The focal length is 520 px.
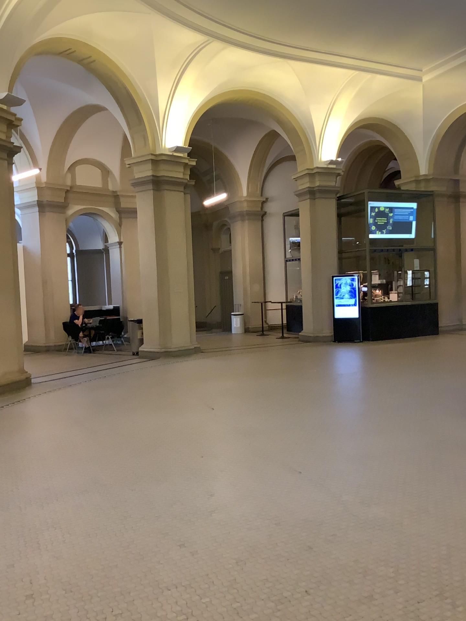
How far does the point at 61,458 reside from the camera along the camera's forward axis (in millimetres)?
4883

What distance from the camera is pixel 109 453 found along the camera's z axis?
498cm

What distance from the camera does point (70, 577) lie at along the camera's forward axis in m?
2.90

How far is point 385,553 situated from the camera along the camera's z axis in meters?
3.02

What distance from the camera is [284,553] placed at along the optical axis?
308 centimetres

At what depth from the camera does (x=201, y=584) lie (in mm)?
2809

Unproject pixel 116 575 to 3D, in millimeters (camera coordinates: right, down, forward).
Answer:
(-653, 1534, 2918)

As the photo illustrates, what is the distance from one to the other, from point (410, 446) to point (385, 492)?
1127mm

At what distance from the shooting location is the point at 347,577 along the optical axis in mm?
2803

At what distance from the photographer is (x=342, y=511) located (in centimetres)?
359

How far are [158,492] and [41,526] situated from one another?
2.89 feet

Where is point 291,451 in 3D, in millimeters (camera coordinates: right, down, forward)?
(563, 1401, 4898)

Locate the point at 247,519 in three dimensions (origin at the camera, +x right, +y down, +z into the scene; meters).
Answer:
(0.11, 1.47, 3.53)

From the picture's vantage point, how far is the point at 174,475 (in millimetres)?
4367
